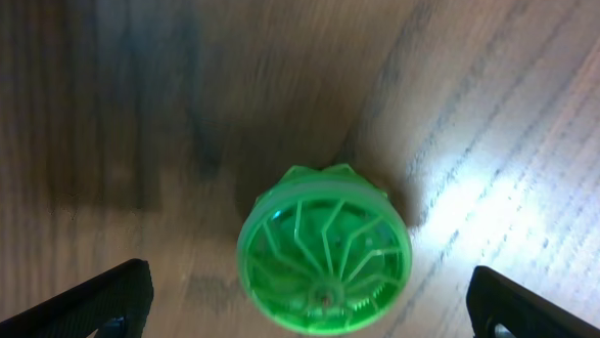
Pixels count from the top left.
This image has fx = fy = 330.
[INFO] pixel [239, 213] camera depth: 12 cm.
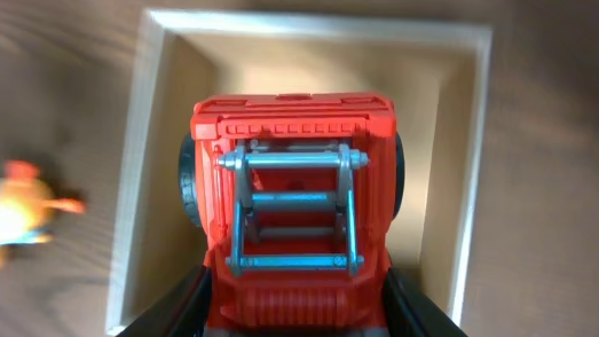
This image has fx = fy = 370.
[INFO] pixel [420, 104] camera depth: 28 cm.
